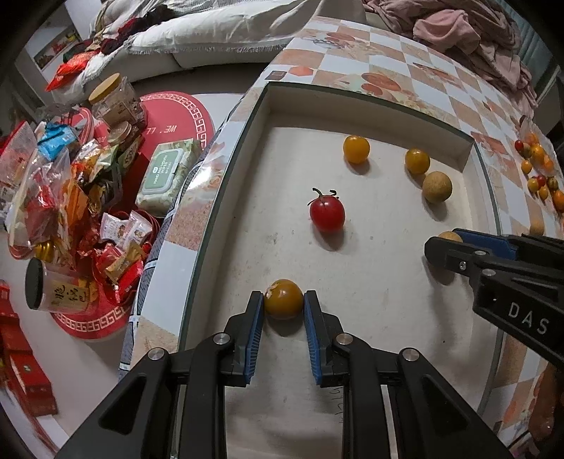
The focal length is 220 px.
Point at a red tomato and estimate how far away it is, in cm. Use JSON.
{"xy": [327, 214], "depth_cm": 12.6}
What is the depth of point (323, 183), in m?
0.15
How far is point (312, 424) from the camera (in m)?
0.10
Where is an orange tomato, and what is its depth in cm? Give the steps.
Position in the image: (283, 298)
Opposite edges: (283, 279), (283, 319)
Size in pixels = 319 − 279 = 40 px
Physical size ≈ 2.2 cm
Depth = focal length × physical size / size in pixels = 220 × 2.2 / 40 = 12.1 cm
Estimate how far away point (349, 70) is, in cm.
21.0
